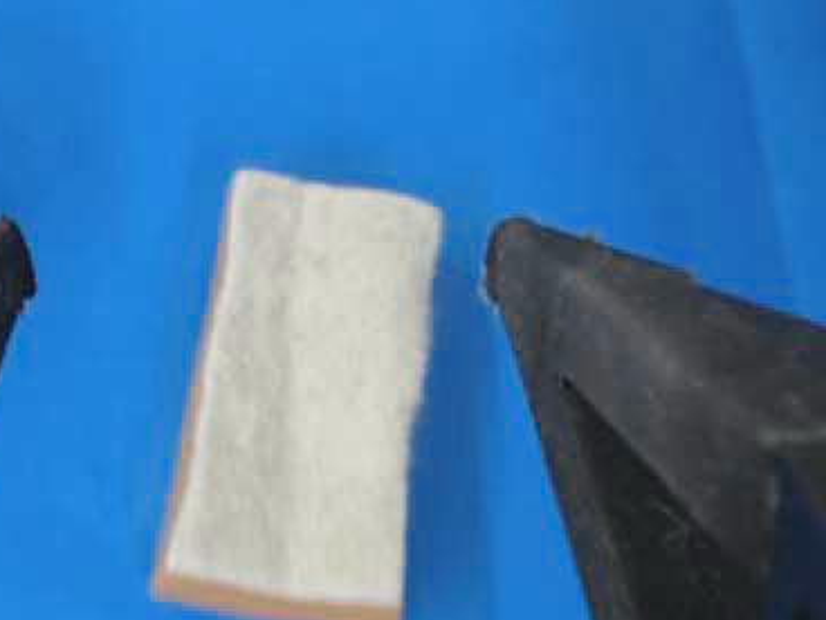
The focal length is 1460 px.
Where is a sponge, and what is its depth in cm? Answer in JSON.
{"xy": [310, 398], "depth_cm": 35.5}
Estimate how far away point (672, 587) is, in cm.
12.3
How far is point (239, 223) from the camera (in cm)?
37.5
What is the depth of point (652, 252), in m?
0.407
